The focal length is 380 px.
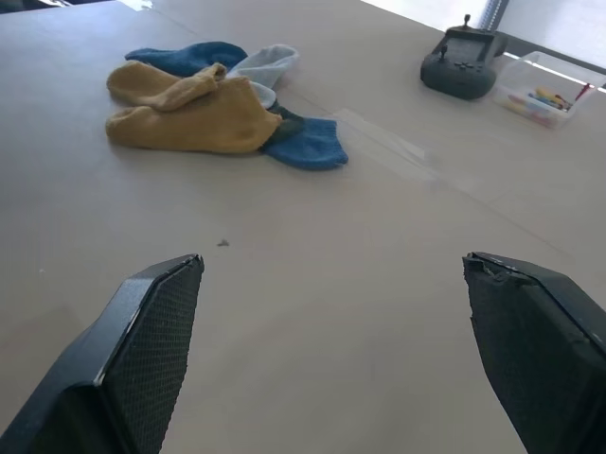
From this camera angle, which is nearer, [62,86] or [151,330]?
[151,330]

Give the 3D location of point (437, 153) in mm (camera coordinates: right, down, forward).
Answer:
(150, -78, 395)

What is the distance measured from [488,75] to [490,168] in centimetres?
15.9

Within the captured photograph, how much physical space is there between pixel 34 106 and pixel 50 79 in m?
0.06

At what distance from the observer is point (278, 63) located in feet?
1.49

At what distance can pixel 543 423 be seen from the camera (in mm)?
66

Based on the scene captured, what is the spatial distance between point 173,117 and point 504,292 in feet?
1.12

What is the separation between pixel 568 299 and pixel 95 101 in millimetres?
459

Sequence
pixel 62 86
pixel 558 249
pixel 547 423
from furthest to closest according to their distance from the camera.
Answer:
pixel 62 86 > pixel 558 249 > pixel 547 423

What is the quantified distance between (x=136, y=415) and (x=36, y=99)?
1.494ft

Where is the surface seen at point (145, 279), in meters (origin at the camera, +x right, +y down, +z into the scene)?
(-0.032, 0.011, 0.077)

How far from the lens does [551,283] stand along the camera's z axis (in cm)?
7.2

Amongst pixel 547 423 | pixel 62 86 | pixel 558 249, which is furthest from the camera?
pixel 62 86

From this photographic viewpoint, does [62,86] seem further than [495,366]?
Yes

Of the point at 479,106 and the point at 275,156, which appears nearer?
the point at 275,156

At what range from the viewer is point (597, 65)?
689mm

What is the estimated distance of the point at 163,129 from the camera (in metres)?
0.35

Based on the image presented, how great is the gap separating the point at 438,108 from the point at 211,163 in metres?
0.30

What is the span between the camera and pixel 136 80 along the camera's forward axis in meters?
0.41

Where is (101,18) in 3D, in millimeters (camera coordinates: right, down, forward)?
(-312, -332, 582)

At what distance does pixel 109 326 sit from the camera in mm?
64

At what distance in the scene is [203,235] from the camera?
28.5 cm

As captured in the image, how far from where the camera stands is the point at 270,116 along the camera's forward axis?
36.5 centimetres
